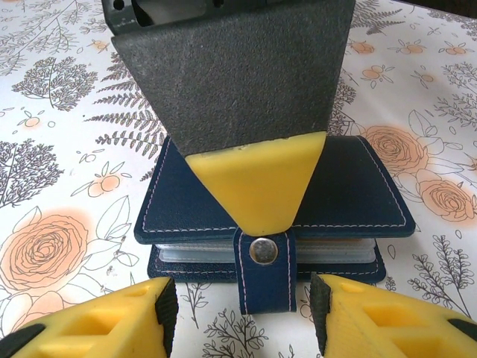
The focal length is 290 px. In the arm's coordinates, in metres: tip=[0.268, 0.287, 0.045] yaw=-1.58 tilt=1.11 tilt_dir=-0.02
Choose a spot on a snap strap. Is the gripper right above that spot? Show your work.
Snap strap: pixel (266, 272)
Spot straight below the gripper: (243, 302)
Gap right in the picture ≈ 0.008 m
Gap up in the picture ≈ 0.007 m
Picture right, in the arm's axes = (cos(yaw), sin(yaw)) = (cos(-1.58), sin(-1.58)) = (-0.009, -1.000)
Picture up, in the arm's axes = (-sin(yaw), cos(yaw)) = (1.000, -0.009)
Move = gap right * picture right + gap up * picture up = 0.008 * (-0.009, -1.000) + 0.007 * (1.000, -0.009) = (0.007, -0.008) m
New position = tip + move = (0.268, 0.287) + (0.007, -0.008) = (0.275, 0.279) m
Length of the move = sqrt(0.007^2 + (-0.008)^2) = 0.011 m
Lined up (within 0.02 m)? 0.011 < 0.02, so yes
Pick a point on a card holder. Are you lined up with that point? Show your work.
Card holder: pixel (350, 190)
Spot straight below the gripper: (243, 302)
Gap right in the picture ≈ 0.044 m
Gap up in the picture ≈ 0.038 m
Picture right, in the arm's axes = (cos(yaw), sin(yaw)) = (cos(-1.58), sin(-1.58)) = (-0.009, -1.000)
Picture up, in the arm's axes = (-sin(yaw), cos(yaw)) = (1.000, -0.009)
Move = gap right * picture right + gap up * picture up = 0.044 * (-0.009, -1.000) + 0.038 * (1.000, -0.009) = (0.038, -0.044) m
New position = tip + move = (0.268, 0.287) + (0.038, -0.044) = (0.306, 0.243) m
Length of the move = sqrt(0.038^2 + (-0.044)^2) = 0.058 m
Lined up (within 0.02 m)? 0.058 >= 0.02, so no
